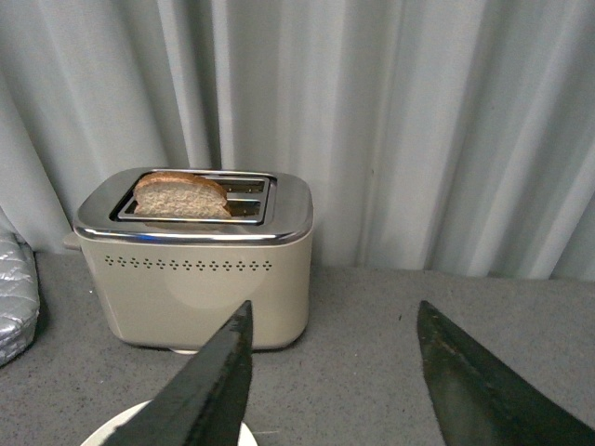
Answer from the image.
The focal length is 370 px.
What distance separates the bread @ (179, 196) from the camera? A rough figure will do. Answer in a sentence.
The bread @ (179, 196) appears at a camera distance of 37 cm.
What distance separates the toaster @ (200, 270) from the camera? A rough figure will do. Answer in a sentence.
The toaster @ (200, 270) appears at a camera distance of 38 cm.
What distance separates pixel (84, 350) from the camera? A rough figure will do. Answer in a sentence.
Pixel (84, 350) appears at a camera distance of 45 cm.
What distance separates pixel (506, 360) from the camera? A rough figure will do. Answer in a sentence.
Pixel (506, 360) appears at a camera distance of 46 cm.
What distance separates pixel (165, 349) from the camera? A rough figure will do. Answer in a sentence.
Pixel (165, 349) appears at a camera distance of 46 cm.
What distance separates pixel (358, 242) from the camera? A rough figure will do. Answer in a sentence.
Pixel (358, 242) appears at a camera distance of 64 cm.
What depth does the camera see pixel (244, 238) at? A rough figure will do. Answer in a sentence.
The range from the camera to pixel (244, 238) is 36 cm.
